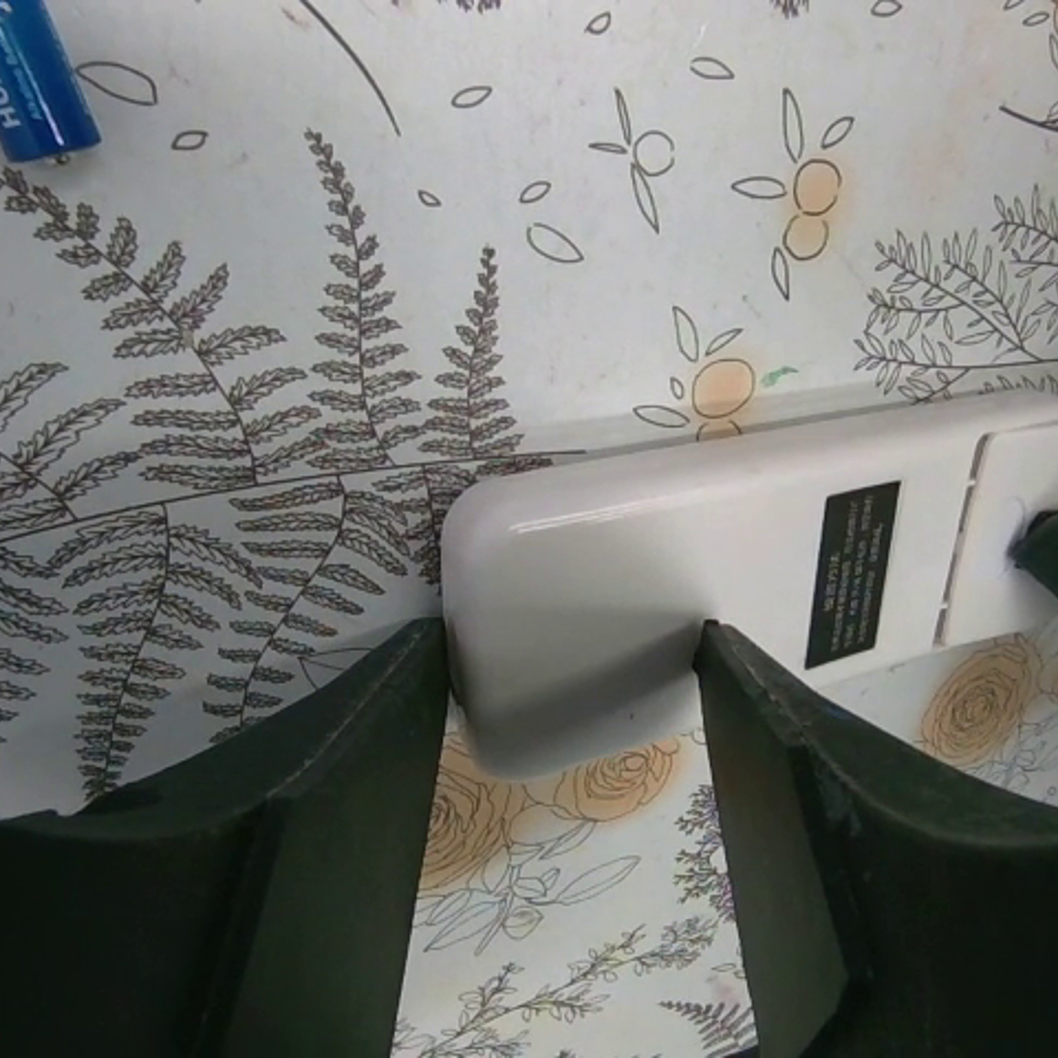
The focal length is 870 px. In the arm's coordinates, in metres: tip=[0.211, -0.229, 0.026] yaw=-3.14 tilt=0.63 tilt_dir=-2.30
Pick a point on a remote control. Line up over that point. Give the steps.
Remote control: at (664, 563)
Where the gripper would land: (572, 641)
Gap right in the image ≈ 0.012 m
Gap up in the image ≈ 0.017 m
Image right, in the arm's axes = (cos(yaw), sin(yaw)) = (cos(-3.14), sin(-3.14)) = (-1.000, -0.002)
Image up, in the arm's axes = (-sin(yaw), cos(yaw)) = (0.002, -1.000)
Move = gap right * image right + gap up * image up = 0.012 * (-1.000, -0.002) + 0.017 * (0.002, -1.000) = (-0.012, -0.017) m
Target = tip + move = (0.211, -0.229) + (-0.012, -0.017) = (0.199, -0.246) m
Distance to move = sqrt((-0.012)^2 + (-0.017)^2) = 0.021 m
Lined up already (within 0.02 m)? 0.021 >= 0.02, so no
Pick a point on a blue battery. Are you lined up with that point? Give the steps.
Blue battery: at (18, 78)
Where the gripper would land: (572, 641)
Gap right in the image ≈ -0.064 m
Gap up in the image ≈ 0.085 m
Image right, in the arm's axes = (cos(yaw), sin(yaw)) = (cos(-3.14), sin(-3.14)) = (-1.000, -0.002)
Image up, in the arm's axes = (-sin(yaw), cos(yaw)) = (0.002, -1.000)
Move = gap right * image right + gap up * image up = -0.064 * (-1.000, -0.002) + 0.085 * (0.002, -1.000) = (0.064, -0.085) m
Target = tip + move = (0.211, -0.229) + (0.064, -0.085) = (0.275, -0.314) m
Distance to move = sqrt(0.064^2 + (-0.085)^2) = 0.106 m
Lined up (within 0.02 m)? 0.106 >= 0.02, so no
